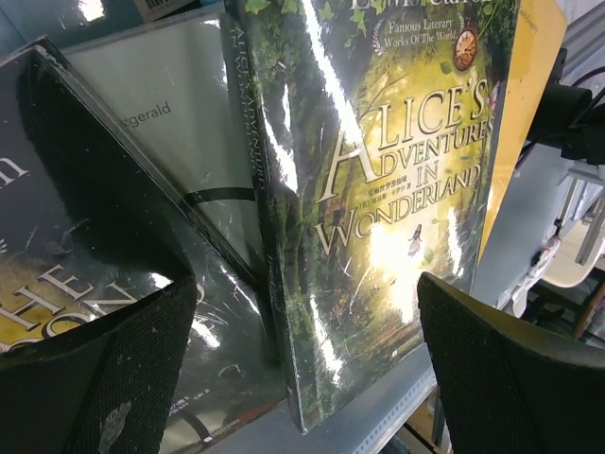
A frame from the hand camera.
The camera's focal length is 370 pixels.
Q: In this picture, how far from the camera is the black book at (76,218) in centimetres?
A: about 12.0 centimetres
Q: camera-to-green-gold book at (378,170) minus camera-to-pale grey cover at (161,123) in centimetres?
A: about 2.5 centimetres
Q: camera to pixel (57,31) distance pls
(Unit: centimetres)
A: about 13.0 centimetres
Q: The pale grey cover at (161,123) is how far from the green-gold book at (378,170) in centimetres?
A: about 8.7 centimetres
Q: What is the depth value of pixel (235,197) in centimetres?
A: about 15.7 centimetres
